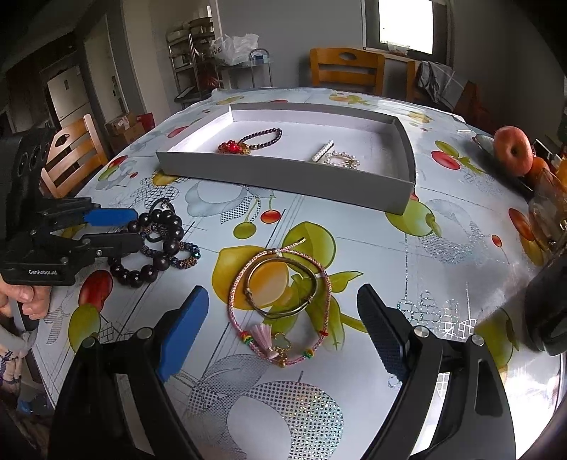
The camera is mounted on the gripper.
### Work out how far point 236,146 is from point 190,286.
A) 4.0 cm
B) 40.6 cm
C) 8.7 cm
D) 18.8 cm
D

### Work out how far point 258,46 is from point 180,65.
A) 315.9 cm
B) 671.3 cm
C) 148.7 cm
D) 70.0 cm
C

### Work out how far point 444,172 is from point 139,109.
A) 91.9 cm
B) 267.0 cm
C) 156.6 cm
B

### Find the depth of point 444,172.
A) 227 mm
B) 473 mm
A

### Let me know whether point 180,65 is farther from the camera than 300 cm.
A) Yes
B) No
B

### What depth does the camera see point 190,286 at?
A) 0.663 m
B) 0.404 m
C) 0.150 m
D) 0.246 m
C

